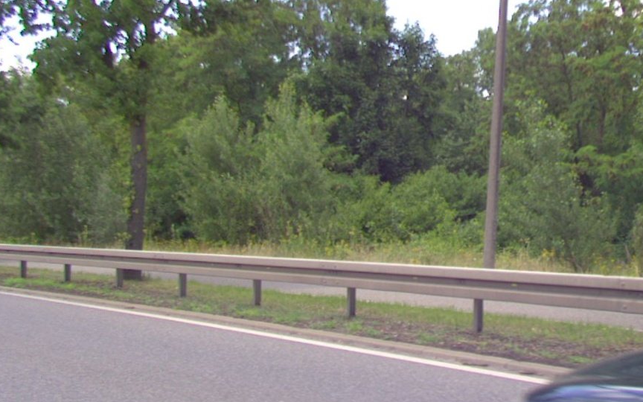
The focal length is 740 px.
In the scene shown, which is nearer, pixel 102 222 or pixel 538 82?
pixel 538 82

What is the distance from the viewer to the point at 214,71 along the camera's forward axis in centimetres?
3212

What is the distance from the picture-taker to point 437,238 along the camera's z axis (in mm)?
22305

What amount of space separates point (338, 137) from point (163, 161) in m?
8.32

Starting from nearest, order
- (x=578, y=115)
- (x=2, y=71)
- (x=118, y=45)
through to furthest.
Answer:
(x=118, y=45), (x=578, y=115), (x=2, y=71)

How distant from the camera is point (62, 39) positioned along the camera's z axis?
13840 millimetres

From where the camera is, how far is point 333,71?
31.0 meters

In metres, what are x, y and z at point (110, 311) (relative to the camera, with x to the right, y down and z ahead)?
(-2.94, 1.54, 11.36)

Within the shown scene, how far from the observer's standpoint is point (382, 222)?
82.3 ft

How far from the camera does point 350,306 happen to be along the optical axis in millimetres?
10573

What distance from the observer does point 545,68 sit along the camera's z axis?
26.5 meters

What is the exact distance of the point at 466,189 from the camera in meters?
26.9

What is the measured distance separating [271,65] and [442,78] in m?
9.73

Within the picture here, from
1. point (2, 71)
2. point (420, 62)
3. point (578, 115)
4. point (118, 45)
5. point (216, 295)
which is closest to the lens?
point (216, 295)

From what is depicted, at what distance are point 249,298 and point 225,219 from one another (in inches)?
571

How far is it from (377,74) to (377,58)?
3.07 m

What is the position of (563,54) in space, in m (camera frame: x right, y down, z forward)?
(7.60, -4.51, 22.49)

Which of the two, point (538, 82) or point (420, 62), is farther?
point (420, 62)

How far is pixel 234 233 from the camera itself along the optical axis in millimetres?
25877

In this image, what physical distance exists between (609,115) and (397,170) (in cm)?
977

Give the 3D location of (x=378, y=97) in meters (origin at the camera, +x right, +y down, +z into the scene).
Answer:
(2.44, -4.29, 31.50)

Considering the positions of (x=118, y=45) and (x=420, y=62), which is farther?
(x=420, y=62)

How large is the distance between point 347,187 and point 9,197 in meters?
19.4
